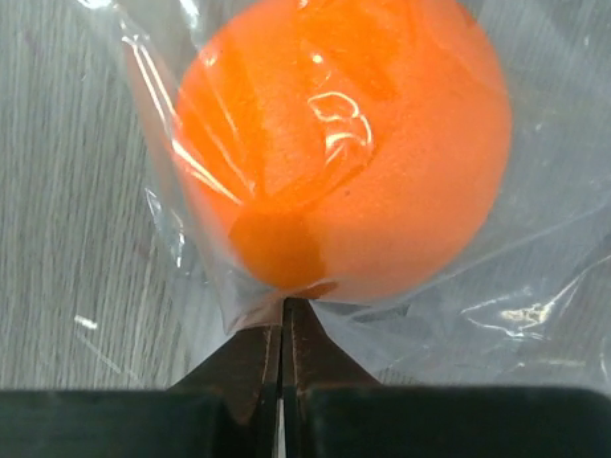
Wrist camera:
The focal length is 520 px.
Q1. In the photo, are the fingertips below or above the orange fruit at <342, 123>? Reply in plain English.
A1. In the photo, the fingertips are below the orange fruit at <342, 123>.

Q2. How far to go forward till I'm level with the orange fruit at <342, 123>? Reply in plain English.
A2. Around 18 mm to go.

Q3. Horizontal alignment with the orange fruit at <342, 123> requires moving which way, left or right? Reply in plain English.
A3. For the orange fruit at <342, 123>, it's right.

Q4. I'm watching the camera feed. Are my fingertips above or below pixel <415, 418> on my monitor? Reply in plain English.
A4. In the photo, the fingertips are above pixel <415, 418>.

